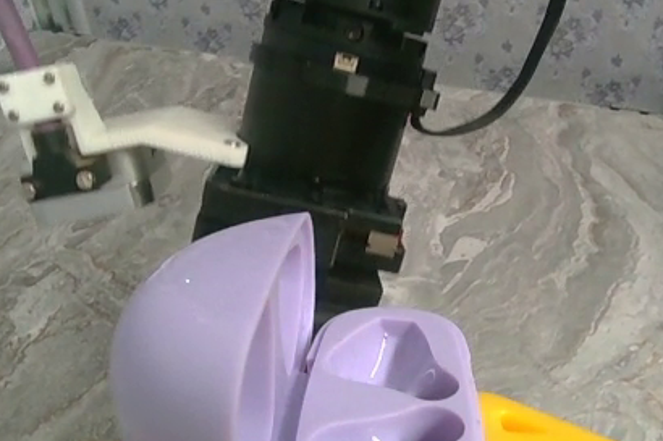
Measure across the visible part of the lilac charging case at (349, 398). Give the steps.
Actual size ≈ 3.7 cm
Edge pixels: (115, 398), (477, 398)
Apparent size = 477 - 115 = 362 px
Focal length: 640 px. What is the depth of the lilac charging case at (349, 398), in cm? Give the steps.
Depth = focal length × actual size / apparent size = 640 × 3.7 / 362 = 6.5 cm
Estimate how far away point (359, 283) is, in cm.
21.1
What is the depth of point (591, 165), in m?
0.542
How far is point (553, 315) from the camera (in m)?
0.416
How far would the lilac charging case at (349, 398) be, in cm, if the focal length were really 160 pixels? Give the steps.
Depth = focal length × actual size / apparent size = 160 × 3.7 / 362 = 1.6 cm
